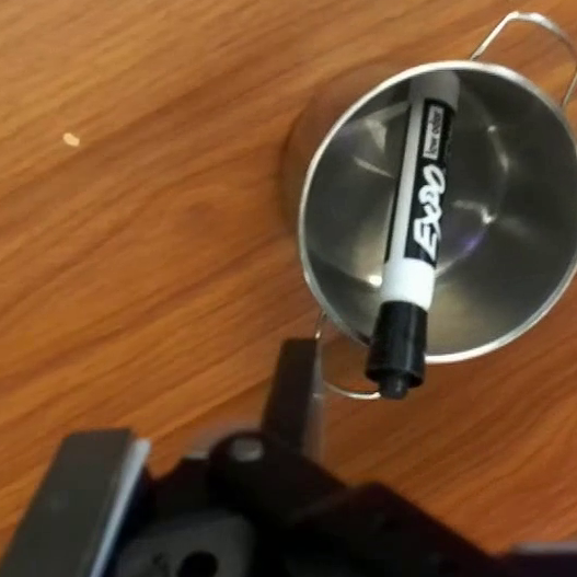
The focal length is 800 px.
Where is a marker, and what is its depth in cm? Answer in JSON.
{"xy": [414, 233], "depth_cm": 24.8}
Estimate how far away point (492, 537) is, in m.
0.369
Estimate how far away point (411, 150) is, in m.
0.259
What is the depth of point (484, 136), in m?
0.310
